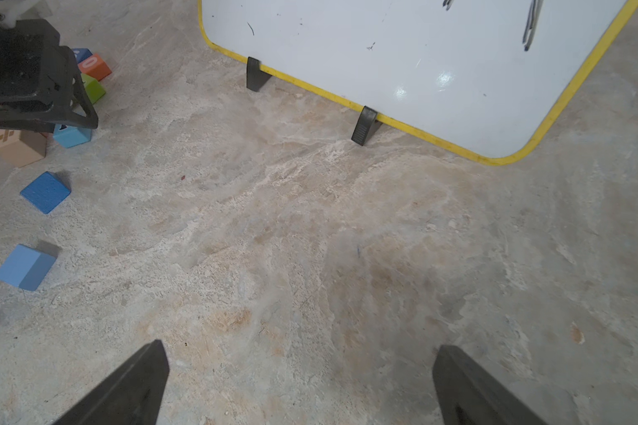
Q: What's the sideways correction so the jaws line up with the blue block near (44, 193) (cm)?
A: About 25.6 cm left, I think.
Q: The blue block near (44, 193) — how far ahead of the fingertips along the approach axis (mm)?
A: 190 mm forward.
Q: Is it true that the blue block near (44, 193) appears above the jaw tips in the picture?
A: Yes.
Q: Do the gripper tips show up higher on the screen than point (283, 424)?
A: Yes.
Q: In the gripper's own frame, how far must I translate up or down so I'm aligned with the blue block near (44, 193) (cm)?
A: Move 3.4 cm down.
